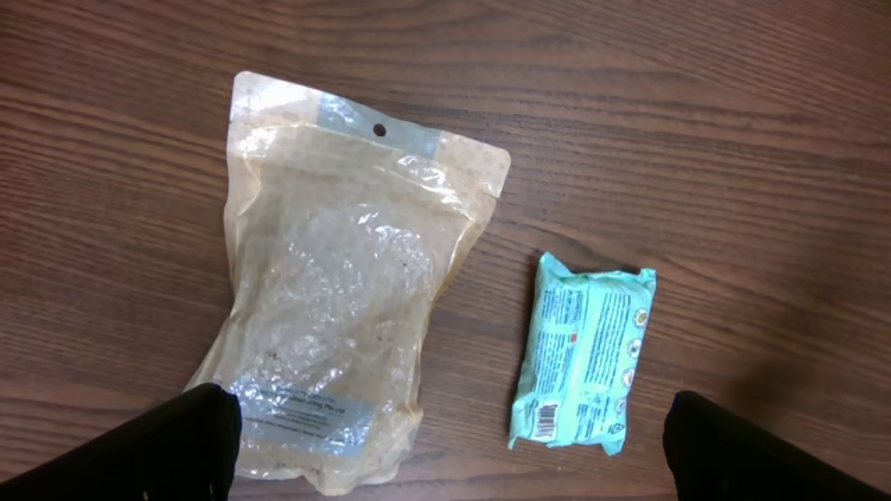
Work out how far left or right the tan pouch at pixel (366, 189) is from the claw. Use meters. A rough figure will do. Left 0.04 meters.
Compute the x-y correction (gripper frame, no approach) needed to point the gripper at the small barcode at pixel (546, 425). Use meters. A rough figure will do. Right 0.06 meters / down 0.15 meters.
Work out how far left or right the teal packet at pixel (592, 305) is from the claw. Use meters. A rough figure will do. Right 0.09 meters.
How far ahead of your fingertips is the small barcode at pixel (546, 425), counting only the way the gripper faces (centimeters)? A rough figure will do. About 14 centimeters.
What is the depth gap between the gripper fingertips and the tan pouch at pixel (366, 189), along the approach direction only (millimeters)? About 169 millimeters.
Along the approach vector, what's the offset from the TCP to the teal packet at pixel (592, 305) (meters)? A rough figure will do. About 0.16 meters.
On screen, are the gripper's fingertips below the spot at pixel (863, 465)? No.
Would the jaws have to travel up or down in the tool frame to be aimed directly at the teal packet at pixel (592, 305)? Down.
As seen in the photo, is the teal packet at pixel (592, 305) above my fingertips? Yes.
